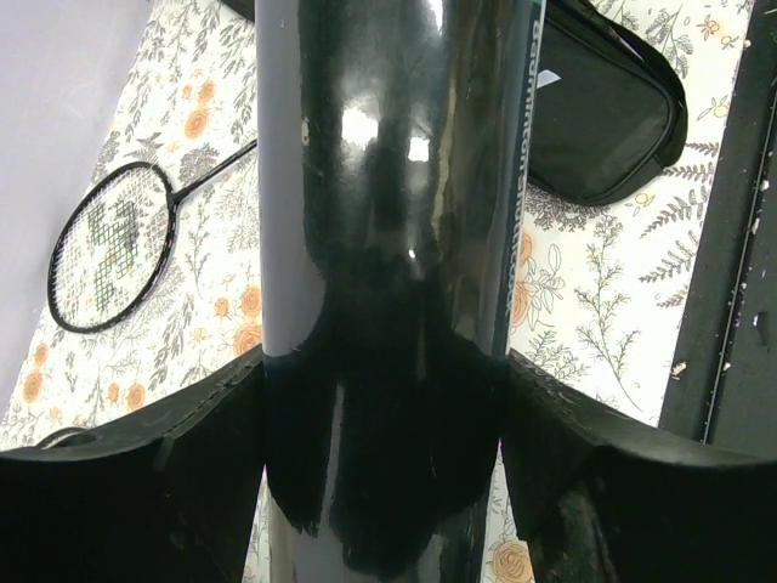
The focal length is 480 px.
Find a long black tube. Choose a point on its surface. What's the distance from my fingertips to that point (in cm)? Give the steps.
Where the fingertips would meet: at (384, 357), depth ~ 14.9 cm
Long black tube: at (395, 102), depth ~ 9.0 cm
Ahead = object depth - fingertip depth = 9.0 - 14.9 = -5.9 cm
Right of the fingertips ~ 0.3 cm
Down from the fingertips ~ -5.6 cm
Straight-line distance = sqrt(ahead**2 + right**2 + down**2) = sqrt((-5.9)**2 + 0.3**2 + (-5.6)**2) = 8.1 cm
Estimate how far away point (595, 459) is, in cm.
7.8
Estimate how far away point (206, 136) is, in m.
0.540
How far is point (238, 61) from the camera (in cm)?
54.5
